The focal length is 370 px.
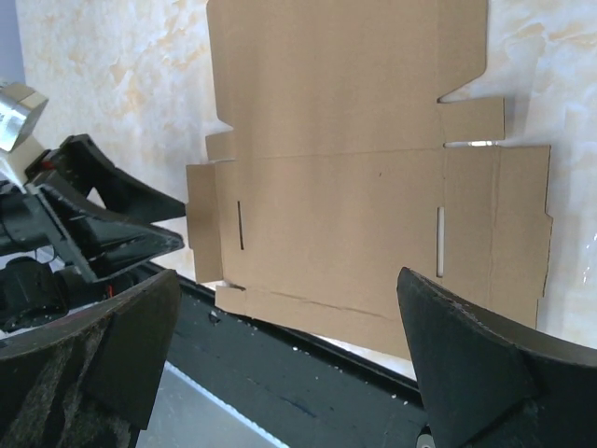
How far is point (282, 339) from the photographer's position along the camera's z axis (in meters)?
0.367

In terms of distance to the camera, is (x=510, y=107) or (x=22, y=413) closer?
(x=22, y=413)

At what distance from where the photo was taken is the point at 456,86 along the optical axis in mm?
232

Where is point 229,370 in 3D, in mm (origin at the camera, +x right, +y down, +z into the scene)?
(-79, 164, 418)

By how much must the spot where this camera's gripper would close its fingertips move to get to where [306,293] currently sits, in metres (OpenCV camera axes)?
(0.011, 0.041, 0.188)

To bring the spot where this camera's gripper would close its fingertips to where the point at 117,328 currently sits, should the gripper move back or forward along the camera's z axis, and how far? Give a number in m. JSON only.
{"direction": "back", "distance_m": 0.054}

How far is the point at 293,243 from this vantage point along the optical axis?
336 millimetres

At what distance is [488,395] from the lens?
8.1 cm

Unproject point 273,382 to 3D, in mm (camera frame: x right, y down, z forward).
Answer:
(-26, 161, 379)

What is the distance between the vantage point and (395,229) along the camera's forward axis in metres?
0.274

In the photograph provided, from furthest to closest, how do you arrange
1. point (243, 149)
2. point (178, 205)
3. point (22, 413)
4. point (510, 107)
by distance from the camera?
1. point (178, 205)
2. point (243, 149)
3. point (510, 107)
4. point (22, 413)

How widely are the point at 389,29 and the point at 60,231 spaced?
0.957 feet

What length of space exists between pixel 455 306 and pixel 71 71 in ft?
2.093

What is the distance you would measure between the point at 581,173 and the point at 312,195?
0.184 metres

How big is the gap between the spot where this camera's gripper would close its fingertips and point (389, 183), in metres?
0.151

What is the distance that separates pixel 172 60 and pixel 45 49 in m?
0.342

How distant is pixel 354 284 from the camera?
0.304 meters

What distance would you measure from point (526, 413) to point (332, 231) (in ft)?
0.796

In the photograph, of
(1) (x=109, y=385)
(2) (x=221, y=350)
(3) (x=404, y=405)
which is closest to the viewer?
(1) (x=109, y=385)

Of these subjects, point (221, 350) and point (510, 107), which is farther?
point (221, 350)

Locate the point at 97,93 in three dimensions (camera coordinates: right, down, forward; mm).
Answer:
(-281, -187, 507)

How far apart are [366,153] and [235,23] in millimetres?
179

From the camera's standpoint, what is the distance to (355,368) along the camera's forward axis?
0.320 metres

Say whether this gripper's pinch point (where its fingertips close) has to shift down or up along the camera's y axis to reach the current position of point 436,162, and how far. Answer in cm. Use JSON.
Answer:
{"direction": "up", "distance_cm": 6.4}

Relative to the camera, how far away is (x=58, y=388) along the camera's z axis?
0.071 metres

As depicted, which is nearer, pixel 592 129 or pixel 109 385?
pixel 109 385

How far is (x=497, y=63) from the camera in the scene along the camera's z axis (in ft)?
0.711
